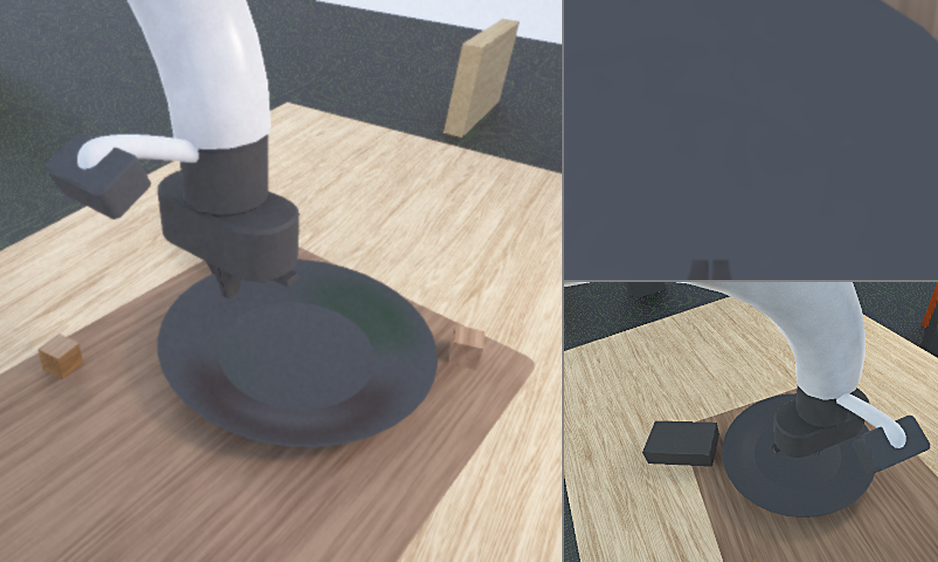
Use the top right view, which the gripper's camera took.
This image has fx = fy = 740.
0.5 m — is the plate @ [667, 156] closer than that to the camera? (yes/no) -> yes
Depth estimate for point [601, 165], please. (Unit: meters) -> 0.265
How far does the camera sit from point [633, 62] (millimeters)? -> 243
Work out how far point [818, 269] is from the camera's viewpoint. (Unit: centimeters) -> 28.8
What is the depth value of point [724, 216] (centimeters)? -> 27.6
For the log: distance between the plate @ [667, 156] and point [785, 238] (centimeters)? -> 5.6
